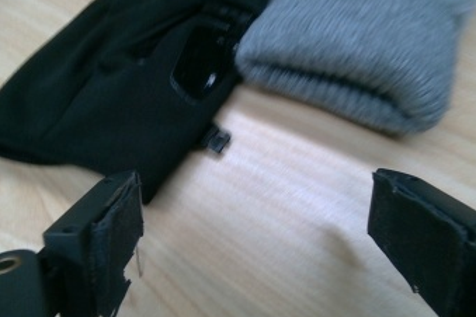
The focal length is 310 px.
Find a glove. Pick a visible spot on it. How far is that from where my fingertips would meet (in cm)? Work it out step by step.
Where the fingertips would meet: pixel (252, 181), depth: about 11.2 cm
Glove: pixel (354, 54), depth: about 11.1 cm
Ahead = object depth - fingertip depth = 11.1 - 11.2 = -0.1 cm
Right of the fingertips: about 3.7 cm
Down from the fingertips: about -4.7 cm
Total distance = sqrt(ahead^2 + right^2 + down^2) = sqrt((-0.1)^2 + 3.7^2 + (-4.7)^2) = 6.0 cm
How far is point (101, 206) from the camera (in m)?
0.069
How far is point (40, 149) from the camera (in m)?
0.118
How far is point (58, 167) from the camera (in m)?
0.129
